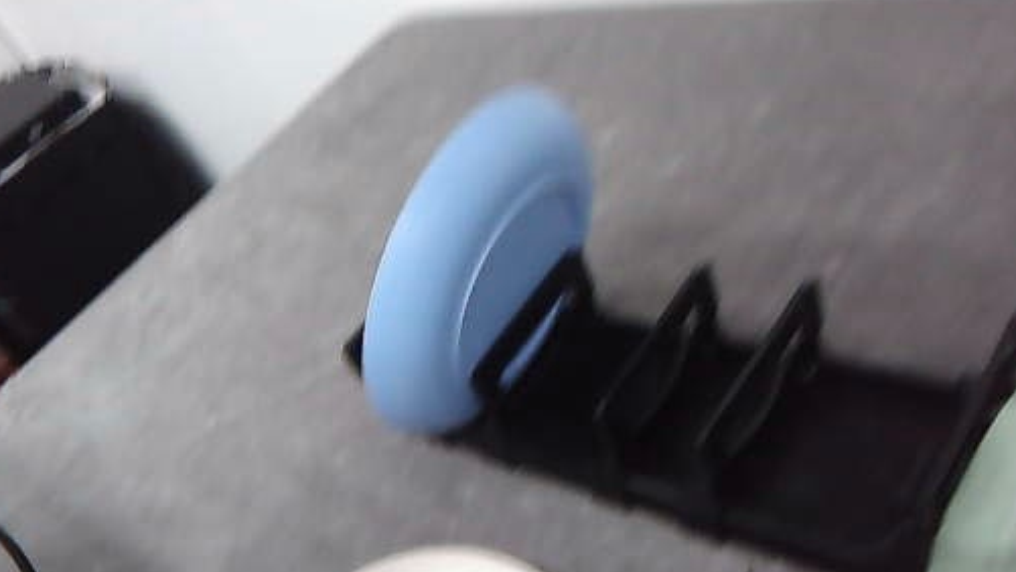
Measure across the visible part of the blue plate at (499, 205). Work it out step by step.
Physical size: about 17.9 cm
Opposite edges: (377, 411), (563, 108)
Size in the image = sqrt((563 - 377)^2 + (411 - 108)^2) = 356 px
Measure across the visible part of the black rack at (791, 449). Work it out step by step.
Physical size: about 22.5 cm
Opposite edges: (527, 302), (968, 459)
Size in the image = sqrt((968 - 527)^2 + (459 - 302)^2) = 468 px
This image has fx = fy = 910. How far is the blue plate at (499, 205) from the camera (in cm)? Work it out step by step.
Distance from the camera = focal length * physical size / size in the image = 910 * 17.9 / 356 = 45.8 cm
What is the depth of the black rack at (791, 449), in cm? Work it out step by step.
Distance from the camera = focal length * physical size / size in the image = 910 * 22.5 / 468 = 43.8 cm
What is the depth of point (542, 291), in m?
0.506
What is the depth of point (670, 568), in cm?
44.6
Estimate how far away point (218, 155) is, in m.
1.696
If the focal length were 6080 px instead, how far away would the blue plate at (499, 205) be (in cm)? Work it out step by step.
Distance from the camera = focal length * physical size / size in the image = 6080 * 17.9 / 356 = 305.7 cm
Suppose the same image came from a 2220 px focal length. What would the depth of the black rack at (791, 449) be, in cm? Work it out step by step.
Distance from the camera = focal length * physical size / size in the image = 2220 * 22.5 / 468 = 106.7 cm
